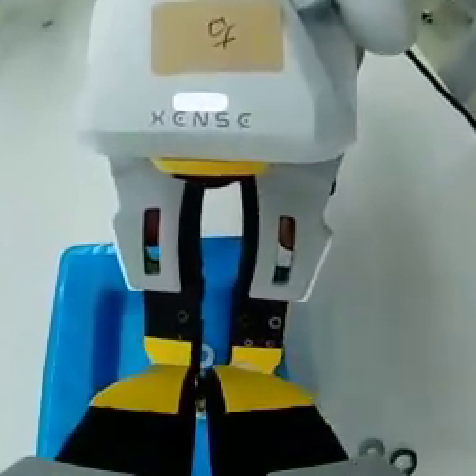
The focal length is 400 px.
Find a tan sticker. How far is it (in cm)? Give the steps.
Position in the image: (201, 34)
Endpoints: (152, 38), (283, 33)
Size in the image = sqrt((283 - 152)^2 + (38 - 33)^2) = 131 px
True size: about 2.6 cm
Depth = focal length * true size / size in the image = 400 * 2.6 / 131 = 7.9 cm
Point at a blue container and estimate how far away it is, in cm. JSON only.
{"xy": [97, 335], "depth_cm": 23.2}
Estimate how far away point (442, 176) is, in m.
0.29
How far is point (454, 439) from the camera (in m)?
0.17
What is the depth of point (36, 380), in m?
0.22
